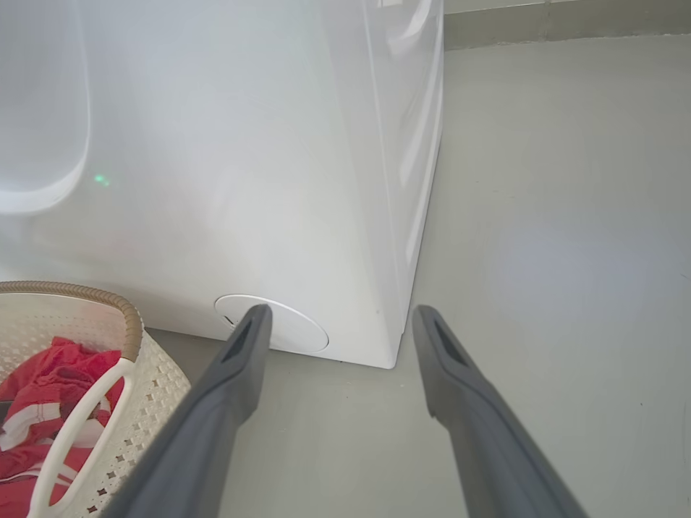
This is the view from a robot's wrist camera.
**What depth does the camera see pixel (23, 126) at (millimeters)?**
It's about 200mm away.

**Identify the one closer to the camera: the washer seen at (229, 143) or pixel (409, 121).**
The washer seen at (229, 143) is nearer the lens.

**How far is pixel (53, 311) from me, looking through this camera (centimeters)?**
Pixel (53, 311) sits about 33.2cm away.

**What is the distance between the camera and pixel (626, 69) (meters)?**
Looks like 0.560m.

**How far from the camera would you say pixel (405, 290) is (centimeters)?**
Around 31.9cm.

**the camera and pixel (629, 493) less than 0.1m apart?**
no

